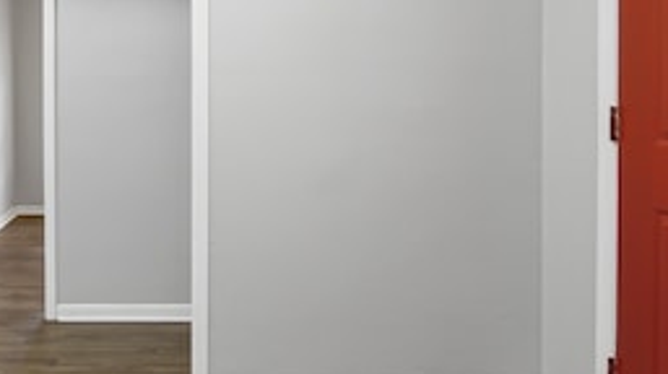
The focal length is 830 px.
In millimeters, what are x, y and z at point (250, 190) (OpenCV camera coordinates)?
(-297, 12, 2910)

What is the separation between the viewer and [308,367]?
3017mm

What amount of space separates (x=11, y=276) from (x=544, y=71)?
11.6 ft

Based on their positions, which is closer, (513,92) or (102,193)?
(513,92)

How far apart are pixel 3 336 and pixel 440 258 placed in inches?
79.7

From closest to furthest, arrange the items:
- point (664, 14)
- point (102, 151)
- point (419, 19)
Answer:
point (664, 14)
point (419, 19)
point (102, 151)

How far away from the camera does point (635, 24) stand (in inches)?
103

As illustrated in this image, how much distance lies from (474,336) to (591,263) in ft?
1.65

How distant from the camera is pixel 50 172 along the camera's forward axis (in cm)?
396

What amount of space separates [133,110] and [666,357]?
252cm

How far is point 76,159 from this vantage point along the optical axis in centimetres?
399

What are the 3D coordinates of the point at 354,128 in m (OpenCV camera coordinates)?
(0.06, -0.21, 2.97)

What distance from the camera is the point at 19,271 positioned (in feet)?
17.2

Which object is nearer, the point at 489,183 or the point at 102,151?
the point at 489,183

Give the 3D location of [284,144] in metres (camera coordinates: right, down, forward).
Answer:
(-0.18, -0.15, 2.92)

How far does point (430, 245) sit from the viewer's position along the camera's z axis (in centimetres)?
307

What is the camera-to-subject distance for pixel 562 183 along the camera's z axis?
118 inches

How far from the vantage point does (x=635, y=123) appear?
104 inches

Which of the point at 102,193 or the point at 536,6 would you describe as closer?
the point at 536,6

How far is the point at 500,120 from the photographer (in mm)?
3075

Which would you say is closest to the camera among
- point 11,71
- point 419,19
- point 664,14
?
point 664,14

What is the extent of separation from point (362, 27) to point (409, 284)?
0.91 meters

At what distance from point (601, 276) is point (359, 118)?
882mm
